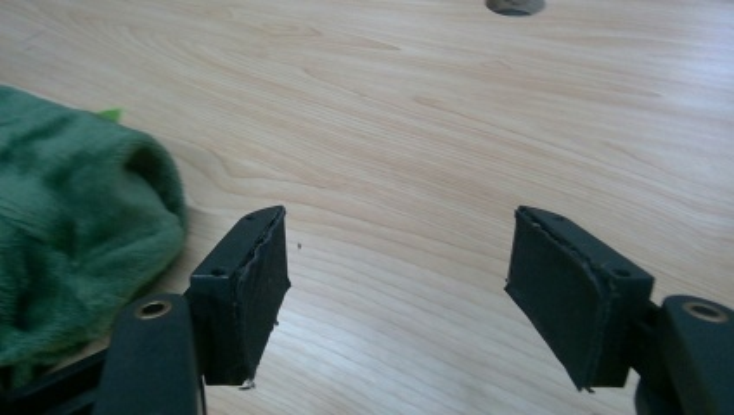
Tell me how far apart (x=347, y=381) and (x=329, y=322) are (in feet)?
0.08

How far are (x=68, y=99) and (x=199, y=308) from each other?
309mm

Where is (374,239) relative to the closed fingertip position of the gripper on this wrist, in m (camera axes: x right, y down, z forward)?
(-0.005, 0.009, 0.072)

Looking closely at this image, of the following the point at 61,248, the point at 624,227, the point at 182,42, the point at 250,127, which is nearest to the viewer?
the point at 61,248

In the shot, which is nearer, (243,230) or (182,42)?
(243,230)

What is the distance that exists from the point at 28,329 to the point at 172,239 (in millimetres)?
57

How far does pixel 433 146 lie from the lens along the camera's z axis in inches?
8.71

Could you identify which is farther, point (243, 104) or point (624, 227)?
point (243, 104)

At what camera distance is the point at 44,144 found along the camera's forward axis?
156mm

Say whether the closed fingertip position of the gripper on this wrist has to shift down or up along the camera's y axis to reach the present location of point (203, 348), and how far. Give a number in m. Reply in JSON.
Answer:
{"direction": "down", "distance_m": 0.020}

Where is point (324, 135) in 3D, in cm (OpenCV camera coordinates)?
(-2.6, -4.4, 23.5)

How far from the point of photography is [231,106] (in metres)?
0.26

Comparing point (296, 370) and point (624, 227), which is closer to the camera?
point (296, 370)

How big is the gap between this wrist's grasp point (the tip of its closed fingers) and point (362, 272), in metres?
0.07

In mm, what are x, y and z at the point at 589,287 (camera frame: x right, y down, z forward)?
(42, 15, 71)

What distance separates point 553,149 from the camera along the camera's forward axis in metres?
0.21

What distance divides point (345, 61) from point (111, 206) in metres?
0.19

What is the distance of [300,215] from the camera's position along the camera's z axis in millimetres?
197

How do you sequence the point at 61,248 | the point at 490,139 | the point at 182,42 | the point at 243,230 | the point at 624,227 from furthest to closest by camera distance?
1. the point at 182,42
2. the point at 490,139
3. the point at 624,227
4. the point at 61,248
5. the point at 243,230

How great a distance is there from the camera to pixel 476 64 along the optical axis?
0.27 m

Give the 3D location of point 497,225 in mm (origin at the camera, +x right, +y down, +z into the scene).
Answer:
(64, 9, 183)

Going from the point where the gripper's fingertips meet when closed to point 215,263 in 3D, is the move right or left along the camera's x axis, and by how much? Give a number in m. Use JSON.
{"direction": "left", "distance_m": 0.038}

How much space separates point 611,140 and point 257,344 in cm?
22.1

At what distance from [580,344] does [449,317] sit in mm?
86

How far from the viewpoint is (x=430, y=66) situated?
272mm

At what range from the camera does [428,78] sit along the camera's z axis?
0.26 metres

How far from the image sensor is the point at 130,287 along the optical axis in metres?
0.15
